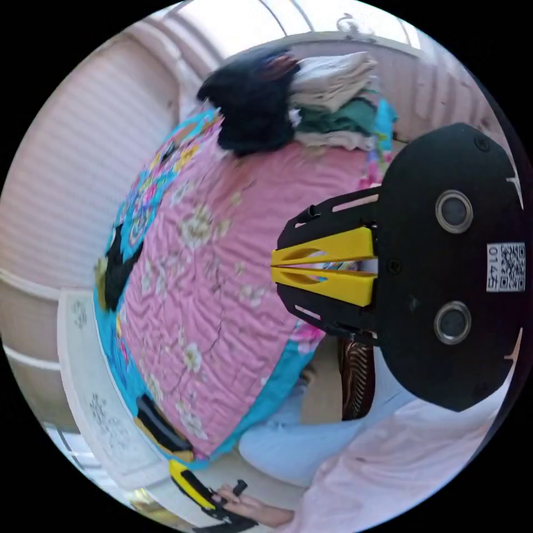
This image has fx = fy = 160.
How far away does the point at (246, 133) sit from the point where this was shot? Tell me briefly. 15.4 inches from the camera.
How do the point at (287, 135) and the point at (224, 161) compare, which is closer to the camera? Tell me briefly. The point at (287, 135), I think.
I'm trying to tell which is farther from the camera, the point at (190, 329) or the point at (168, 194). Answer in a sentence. I think the point at (168, 194).
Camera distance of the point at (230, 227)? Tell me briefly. Roughly 17.2 inches from the viewpoint.
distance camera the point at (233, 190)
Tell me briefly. Looks like 18.4 inches.
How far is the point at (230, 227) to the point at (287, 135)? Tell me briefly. Just about 14.3 inches.
